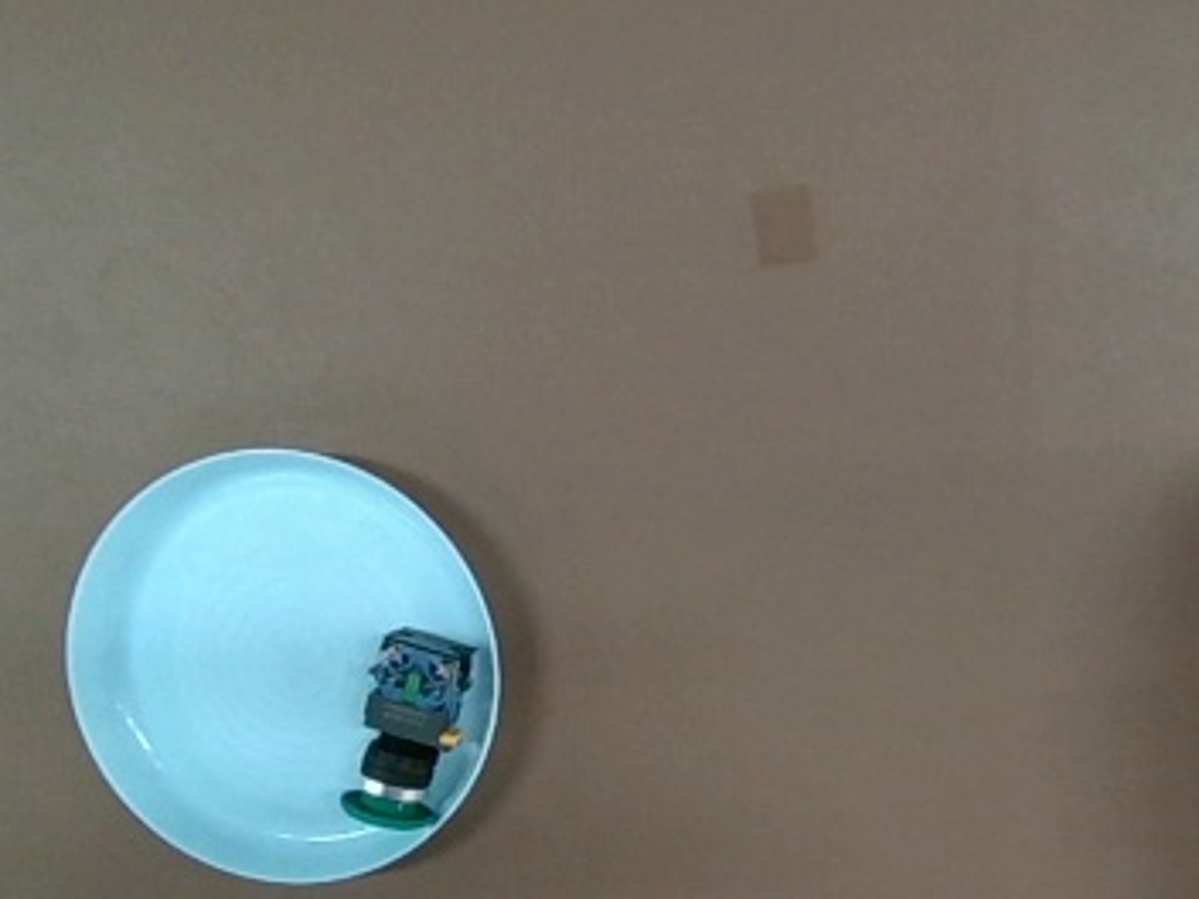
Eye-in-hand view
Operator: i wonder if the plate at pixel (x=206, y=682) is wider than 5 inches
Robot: Yes
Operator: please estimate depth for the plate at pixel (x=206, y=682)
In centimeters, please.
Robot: 57.2 centimeters
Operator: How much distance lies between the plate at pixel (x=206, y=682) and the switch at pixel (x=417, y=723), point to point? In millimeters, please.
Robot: 109 millimeters
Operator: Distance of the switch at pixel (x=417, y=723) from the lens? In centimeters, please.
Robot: 53.7 centimeters
